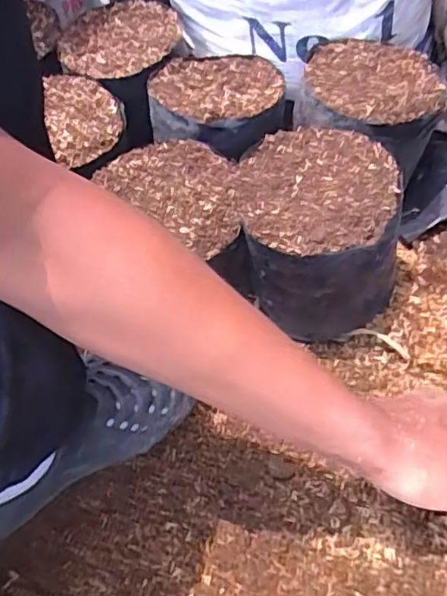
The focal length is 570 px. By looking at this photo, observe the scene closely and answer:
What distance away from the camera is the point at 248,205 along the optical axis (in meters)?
0.53

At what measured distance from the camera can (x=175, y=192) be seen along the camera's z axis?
53.9cm

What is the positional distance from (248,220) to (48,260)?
0.873ft

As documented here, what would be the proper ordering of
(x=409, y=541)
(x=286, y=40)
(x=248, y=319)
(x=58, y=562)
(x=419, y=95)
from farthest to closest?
1. (x=286, y=40)
2. (x=419, y=95)
3. (x=58, y=562)
4. (x=409, y=541)
5. (x=248, y=319)

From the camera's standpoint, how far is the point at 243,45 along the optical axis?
2.191ft

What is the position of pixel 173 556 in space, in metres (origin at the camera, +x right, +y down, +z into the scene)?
(-0.043, 0.210, 0.515)

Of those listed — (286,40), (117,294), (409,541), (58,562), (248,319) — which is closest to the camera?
(117,294)

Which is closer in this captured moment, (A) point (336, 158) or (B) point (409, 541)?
(B) point (409, 541)

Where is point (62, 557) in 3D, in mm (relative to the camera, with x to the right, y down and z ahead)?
(-139, 216, 524)

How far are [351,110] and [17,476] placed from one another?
0.45m

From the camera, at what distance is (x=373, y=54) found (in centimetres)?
61.9

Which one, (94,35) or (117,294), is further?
(94,35)

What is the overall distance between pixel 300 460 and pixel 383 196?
257 millimetres

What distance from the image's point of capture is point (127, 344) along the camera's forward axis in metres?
0.32

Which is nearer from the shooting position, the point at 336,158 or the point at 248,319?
the point at 248,319

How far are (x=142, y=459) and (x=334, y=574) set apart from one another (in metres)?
0.19

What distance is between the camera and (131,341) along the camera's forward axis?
31.3cm

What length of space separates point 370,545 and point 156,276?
31.7cm

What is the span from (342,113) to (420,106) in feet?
0.27

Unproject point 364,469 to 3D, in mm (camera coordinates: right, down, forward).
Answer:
(88, 103, 379)

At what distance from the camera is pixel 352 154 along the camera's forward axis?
0.54m

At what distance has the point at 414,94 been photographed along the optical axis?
57.5 centimetres

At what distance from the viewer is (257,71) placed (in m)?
0.65
